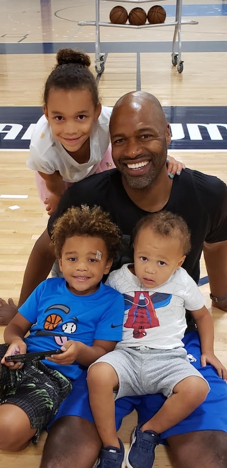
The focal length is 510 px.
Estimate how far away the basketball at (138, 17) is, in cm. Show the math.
Edges: (128, 17), (147, 17)
True span ≈ 21.6 cm
Apparent span = 147 - 128 = 19 px
Depth = focal length * true span / apparent span = 510 * 21.6 / 19 = 579.8 cm
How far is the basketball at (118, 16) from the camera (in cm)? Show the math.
Edges: (119, 5), (119, 24)
True span ≈ 21.8 cm
Apparent span = 24 - 5 = 19 px
Depth = focal length * true span / apparent span = 510 * 21.8 / 19 = 585.2 cm
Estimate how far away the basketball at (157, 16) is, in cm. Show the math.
Edges: (156, 5), (156, 24)
True span ≈ 22.3 cm
Apparent span = 24 - 5 = 19 px
Depth = focal length * true span / apparent span = 510 * 22.3 / 19 = 598.6 cm
